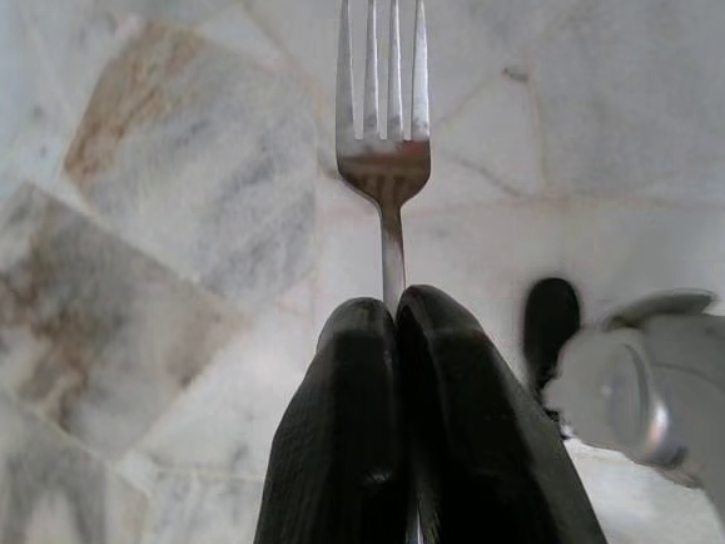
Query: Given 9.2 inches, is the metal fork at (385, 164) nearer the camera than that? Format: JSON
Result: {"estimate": true}
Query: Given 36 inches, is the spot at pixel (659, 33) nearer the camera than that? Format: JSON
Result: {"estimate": true}
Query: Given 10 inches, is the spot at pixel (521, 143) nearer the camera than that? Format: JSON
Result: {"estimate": false}
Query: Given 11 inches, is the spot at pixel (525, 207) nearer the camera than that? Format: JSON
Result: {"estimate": false}
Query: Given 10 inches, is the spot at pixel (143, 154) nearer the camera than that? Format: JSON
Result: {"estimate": false}
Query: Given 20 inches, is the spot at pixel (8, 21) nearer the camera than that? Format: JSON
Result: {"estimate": false}
